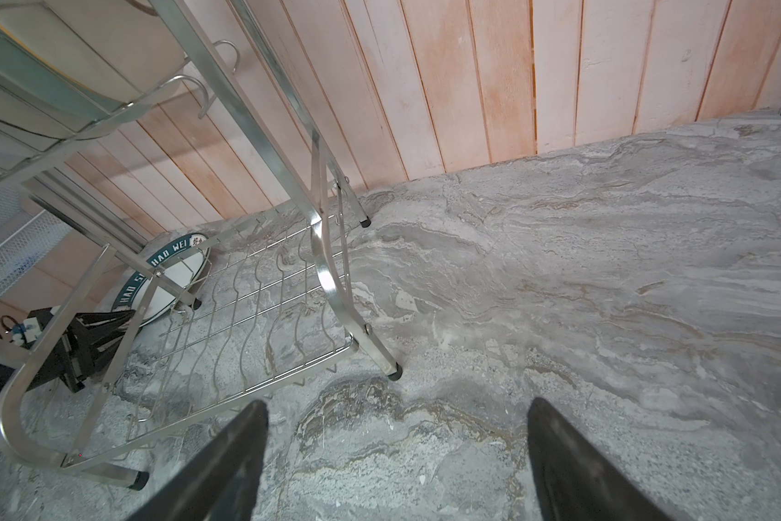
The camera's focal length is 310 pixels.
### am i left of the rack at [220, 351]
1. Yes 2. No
2.

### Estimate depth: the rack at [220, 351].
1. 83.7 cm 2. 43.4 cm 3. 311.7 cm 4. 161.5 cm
2.

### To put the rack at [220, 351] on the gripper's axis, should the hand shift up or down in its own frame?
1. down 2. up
1.

